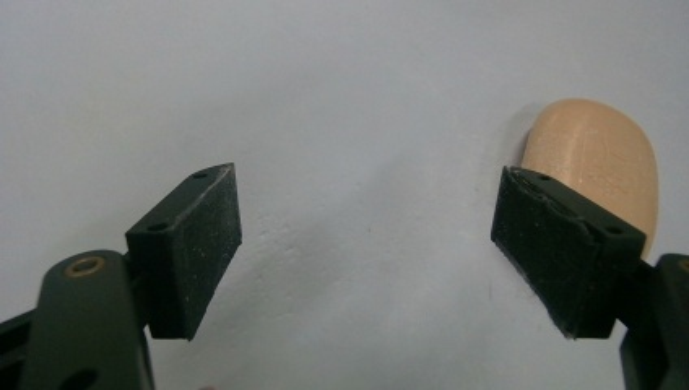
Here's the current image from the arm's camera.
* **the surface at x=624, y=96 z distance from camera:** 21cm
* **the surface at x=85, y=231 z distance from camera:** 13cm
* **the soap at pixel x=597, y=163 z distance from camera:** 15cm
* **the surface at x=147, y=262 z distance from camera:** 7cm
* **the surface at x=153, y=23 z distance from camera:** 18cm
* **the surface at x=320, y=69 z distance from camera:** 18cm
